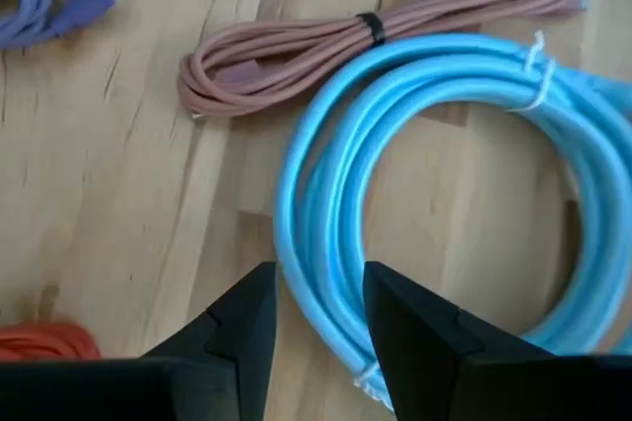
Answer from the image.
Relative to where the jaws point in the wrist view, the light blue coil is 57 mm up.
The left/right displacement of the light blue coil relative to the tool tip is 46 mm to the right.
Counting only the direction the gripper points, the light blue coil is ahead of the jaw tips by 43 mm.
